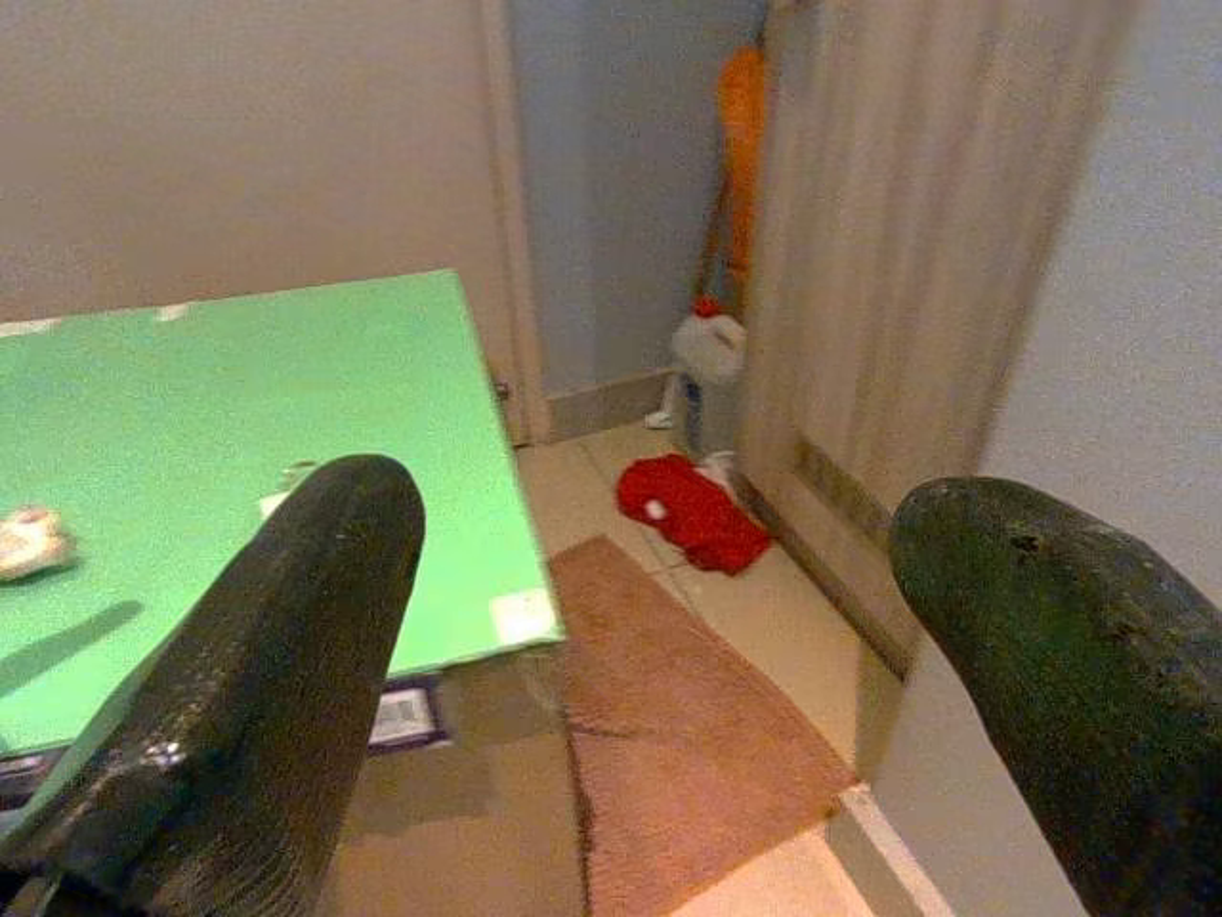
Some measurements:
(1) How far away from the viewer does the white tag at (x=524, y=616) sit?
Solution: Close to 13.7 inches.
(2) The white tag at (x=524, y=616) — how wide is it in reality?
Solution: That'd be about 1.0 inches.
